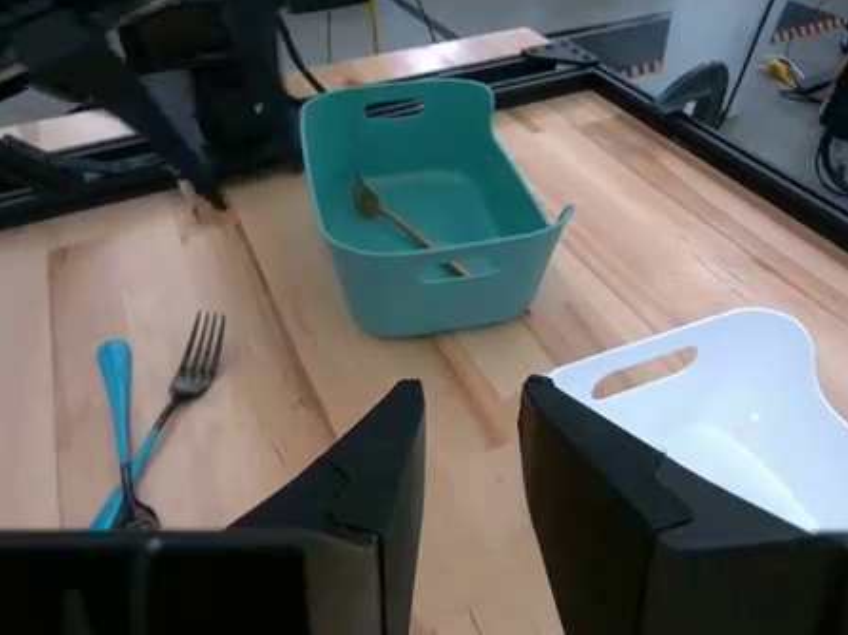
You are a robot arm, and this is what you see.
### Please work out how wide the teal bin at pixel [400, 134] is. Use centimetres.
15.3 centimetres or so.

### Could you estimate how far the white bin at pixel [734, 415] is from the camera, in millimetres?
Its depth is about 319 millimetres.

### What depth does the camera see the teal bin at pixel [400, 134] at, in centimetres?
49.2 centimetres, roughly.

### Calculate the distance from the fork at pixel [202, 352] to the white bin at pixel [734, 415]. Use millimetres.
Somewhere around 302 millimetres.

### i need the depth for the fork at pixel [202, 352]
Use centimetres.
Roughly 37.5 centimetres from the viewpoint.

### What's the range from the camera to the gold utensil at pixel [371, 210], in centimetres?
It's 47.7 centimetres away.

